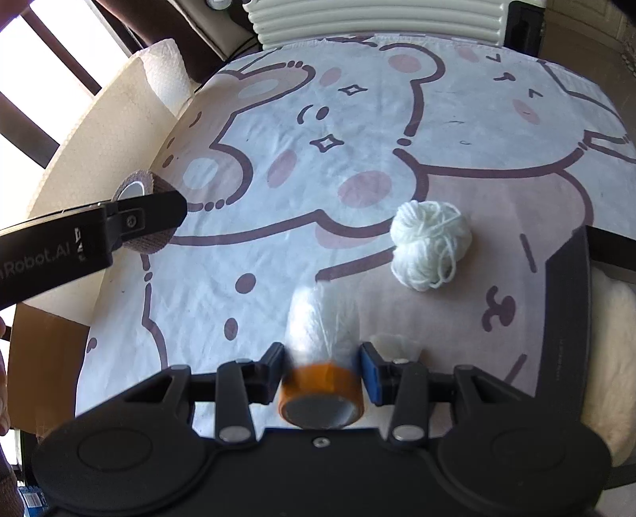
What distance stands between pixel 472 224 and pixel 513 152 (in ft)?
0.364

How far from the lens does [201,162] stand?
1.130ft

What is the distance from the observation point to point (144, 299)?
0.977 feet

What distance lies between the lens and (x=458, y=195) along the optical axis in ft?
0.799

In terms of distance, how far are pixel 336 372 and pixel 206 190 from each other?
0.290 metres

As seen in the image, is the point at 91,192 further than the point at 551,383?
Yes

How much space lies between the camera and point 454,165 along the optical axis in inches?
10.06

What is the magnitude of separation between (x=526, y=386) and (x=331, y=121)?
33.2 centimetres

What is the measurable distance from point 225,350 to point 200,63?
54.1cm

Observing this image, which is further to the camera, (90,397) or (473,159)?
(90,397)

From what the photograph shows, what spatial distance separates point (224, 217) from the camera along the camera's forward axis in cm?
30.1

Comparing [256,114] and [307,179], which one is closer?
[307,179]

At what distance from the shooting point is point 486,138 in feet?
0.844

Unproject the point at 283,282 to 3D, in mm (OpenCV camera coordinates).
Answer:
(-36, 6, 257)

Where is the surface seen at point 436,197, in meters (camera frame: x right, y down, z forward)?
(0.101, -0.071, 0.249)

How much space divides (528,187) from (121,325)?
1.570 ft

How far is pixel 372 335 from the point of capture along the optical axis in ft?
0.727

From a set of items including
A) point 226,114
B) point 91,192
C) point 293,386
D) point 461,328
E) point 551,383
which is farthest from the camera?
point 226,114

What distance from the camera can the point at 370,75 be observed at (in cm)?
32.8

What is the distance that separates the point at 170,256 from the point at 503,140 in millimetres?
393

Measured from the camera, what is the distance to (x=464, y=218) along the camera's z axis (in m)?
0.202

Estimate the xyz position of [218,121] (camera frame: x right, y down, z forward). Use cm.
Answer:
(-15.7, -22.6, 37.4)

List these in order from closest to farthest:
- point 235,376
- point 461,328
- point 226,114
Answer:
point 235,376, point 461,328, point 226,114
